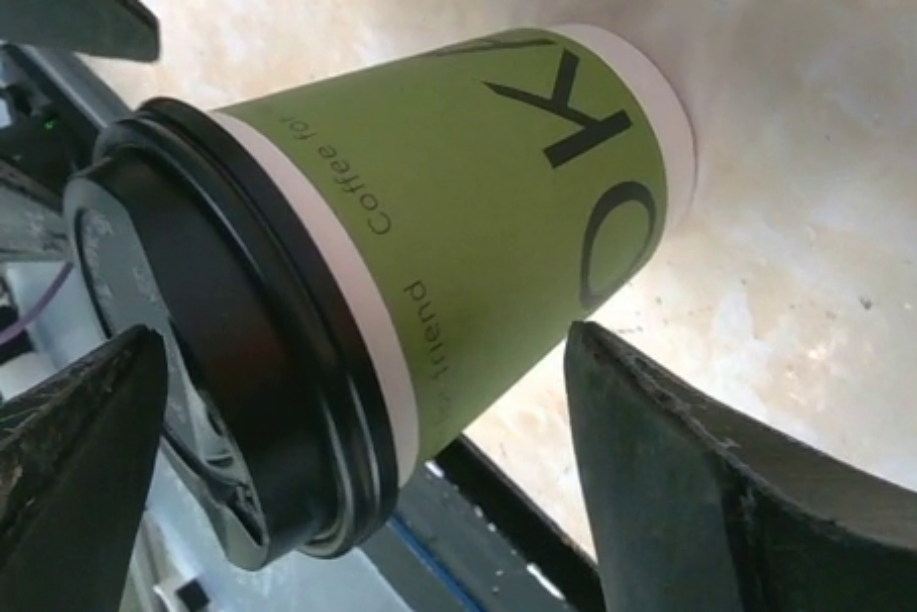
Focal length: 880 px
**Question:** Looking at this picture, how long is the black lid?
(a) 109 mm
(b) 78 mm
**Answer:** (b)

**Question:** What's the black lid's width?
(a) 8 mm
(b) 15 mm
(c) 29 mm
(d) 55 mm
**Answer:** (c)

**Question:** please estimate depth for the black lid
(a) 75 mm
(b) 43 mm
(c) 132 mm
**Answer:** (c)

